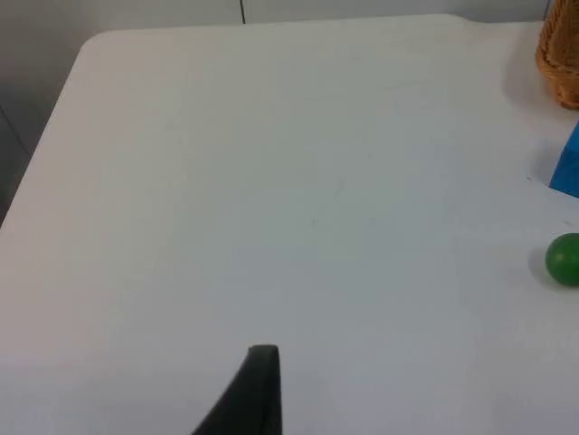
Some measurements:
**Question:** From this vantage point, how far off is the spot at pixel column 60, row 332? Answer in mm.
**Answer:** Roughly 457 mm.

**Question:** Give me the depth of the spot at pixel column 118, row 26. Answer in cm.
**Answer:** The spot at pixel column 118, row 26 sits about 75.6 cm away.

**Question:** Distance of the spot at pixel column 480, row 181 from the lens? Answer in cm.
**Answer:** I'd estimate 54.6 cm.

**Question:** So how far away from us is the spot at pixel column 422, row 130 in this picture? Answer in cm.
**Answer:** 59.9 cm, roughly.

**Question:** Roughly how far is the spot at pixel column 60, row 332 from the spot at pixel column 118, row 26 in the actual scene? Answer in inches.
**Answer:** Somewhere around 18.4 in.

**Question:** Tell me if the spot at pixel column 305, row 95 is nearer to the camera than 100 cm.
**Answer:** Yes

